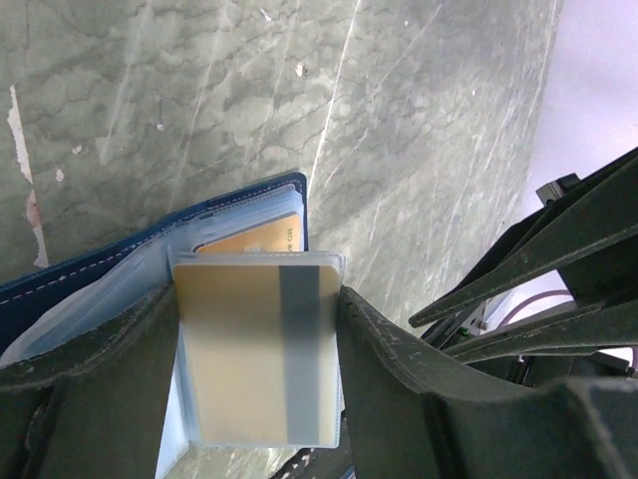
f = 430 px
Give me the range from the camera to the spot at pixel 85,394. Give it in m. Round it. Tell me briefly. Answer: Approximately 0.07 metres.
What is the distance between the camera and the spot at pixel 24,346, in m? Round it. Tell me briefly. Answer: Looks like 0.11 metres.
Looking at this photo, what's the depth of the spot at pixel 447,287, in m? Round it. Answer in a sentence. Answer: The spot at pixel 447,287 sits about 0.43 metres away.
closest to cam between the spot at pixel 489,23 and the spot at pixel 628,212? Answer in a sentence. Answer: The spot at pixel 628,212 is the nearer one.
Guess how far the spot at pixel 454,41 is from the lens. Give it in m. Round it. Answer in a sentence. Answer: Its depth is about 0.31 metres.
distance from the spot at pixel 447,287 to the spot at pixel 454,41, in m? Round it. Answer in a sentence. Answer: I get 0.22 metres.
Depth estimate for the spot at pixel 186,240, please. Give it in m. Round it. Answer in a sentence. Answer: The camera is 0.15 metres from the spot at pixel 186,240.
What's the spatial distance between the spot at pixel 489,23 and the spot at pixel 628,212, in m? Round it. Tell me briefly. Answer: Around 0.27 metres.
